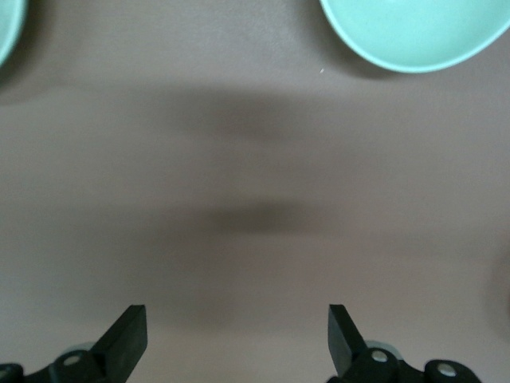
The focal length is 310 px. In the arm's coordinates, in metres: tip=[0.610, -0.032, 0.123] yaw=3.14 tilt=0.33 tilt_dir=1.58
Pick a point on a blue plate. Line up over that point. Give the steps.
Blue plate: at (13, 25)
Where the gripper would land: (244, 206)
Error right in the image ≈ -0.145 m
Error up in the image ≈ 0.147 m
Image right, in the arm's axes = (cos(yaw), sin(yaw)) = (cos(3.14), sin(3.14)) = (-1.000, 0.002)
Image up, in the arm's axes = (-sin(yaw), cos(yaw)) = (-0.002, -1.000)
Move = error right * image right + error up * image up = -0.145 * (-1.000, 0.002) + 0.147 * (-0.002, -1.000) = (0.145, -0.147) m
Target = tip + move = (0.610, -0.032) + (0.145, -0.147) = (0.755, -0.179) m
Distance to move = sqrt(0.145^2 + (-0.147)^2) = 0.206 m
Lined up before moving (within 0.02 m)? 0.206 >= 0.02, so no
